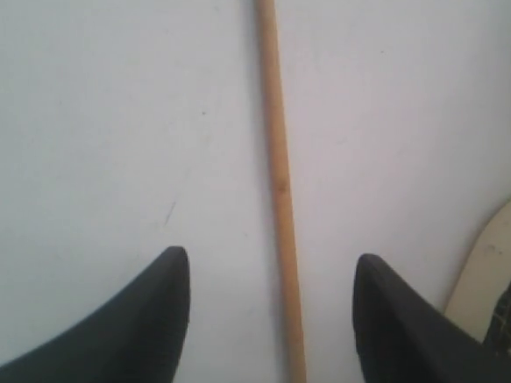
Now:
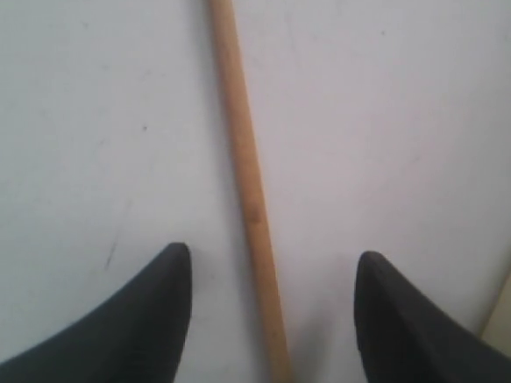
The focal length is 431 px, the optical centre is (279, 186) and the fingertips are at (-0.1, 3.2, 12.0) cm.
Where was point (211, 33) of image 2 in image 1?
[260, 44]
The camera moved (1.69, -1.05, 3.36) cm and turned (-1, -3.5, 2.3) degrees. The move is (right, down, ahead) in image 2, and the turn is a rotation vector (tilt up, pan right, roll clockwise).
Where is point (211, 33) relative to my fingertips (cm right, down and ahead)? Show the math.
Same point in image 1: (260, 44)
Lens distortion: small
With the camera's turn undone = (260, 44) rotated by (1, 3.5, -2.3) degrees = (280, 36)
Parallax in x = 280 − 211 = 69 px
Pixels from centre = 280 − 279 = 1 px
Depth = (focal length × move right − pixels from centre × move ahead) ÷ parallax = (431 × 1.69 − 1 × 3.36) ÷ 69 = (728.39 − 3.36) ÷ 69 = 725.03 ÷ 69 = 10.5 cm
Right of the camera = (x − centre x) × depth ÷ focal length = (211 − 279) × 10.5 ÷ 431 = -1.7 cm
Down from the camera = (y − centre y) × depth ÷ focal length = (33 − 186) × 10.5 ÷ 431 = -3.7 cm
From the fingertips = (right, down, depth) − fingertips = (-1.7, -3.7, 10.5) − (-0.1, 3.2, 12.0) = (-1.6, -6.9, -1.5) cm
Between the fingers? no
